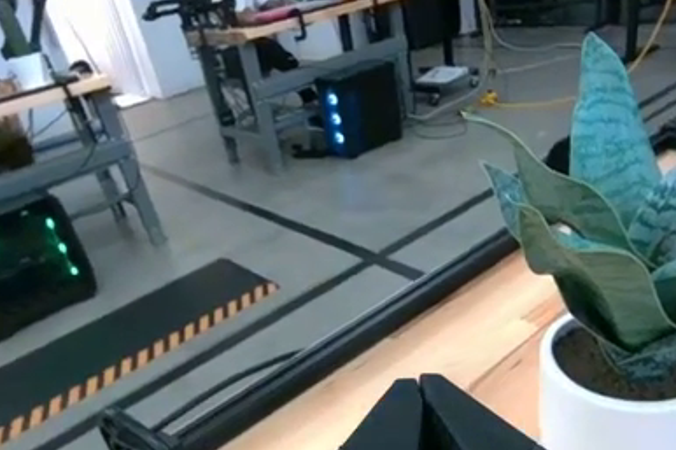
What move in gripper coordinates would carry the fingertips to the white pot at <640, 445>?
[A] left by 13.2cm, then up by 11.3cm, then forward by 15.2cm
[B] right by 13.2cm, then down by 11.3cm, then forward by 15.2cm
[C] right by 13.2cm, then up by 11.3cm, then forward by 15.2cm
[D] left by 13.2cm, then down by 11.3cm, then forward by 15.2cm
[B] right by 13.2cm, then down by 11.3cm, then forward by 15.2cm
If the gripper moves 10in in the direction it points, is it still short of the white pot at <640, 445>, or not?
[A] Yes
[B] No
[B] No
